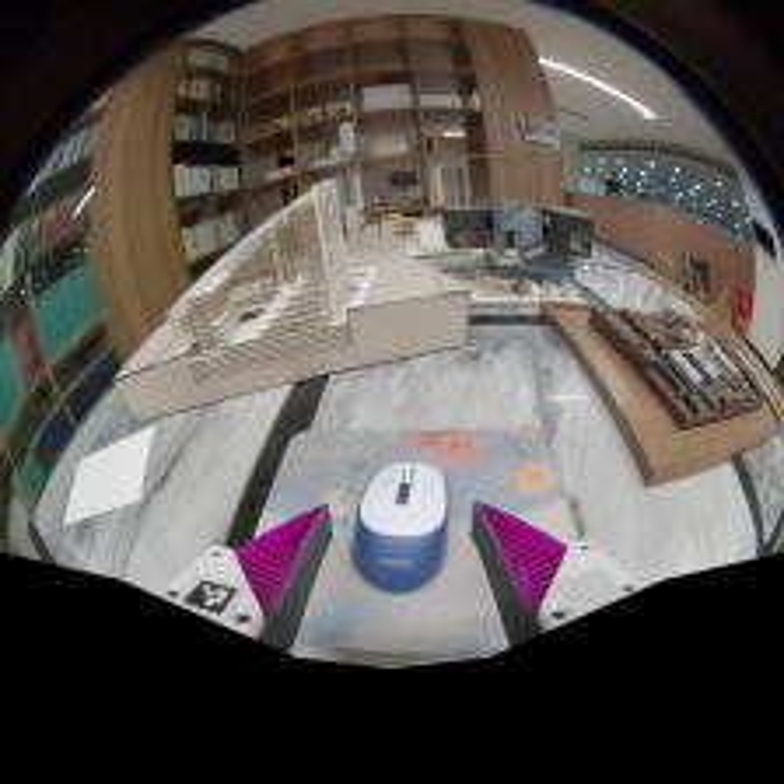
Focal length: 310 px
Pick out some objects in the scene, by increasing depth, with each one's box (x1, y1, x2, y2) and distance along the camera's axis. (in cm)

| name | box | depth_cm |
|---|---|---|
| blue and white computer mouse | [354, 462, 448, 592] | 19.2 |
| floral mouse pad | [256, 427, 578, 665] | 25.4 |
| architectural building model | [168, 178, 354, 382] | 41.0 |
| black computer monitor | [444, 206, 494, 248] | 60.6 |
| architectural building model | [476, 270, 578, 301] | 61.4 |

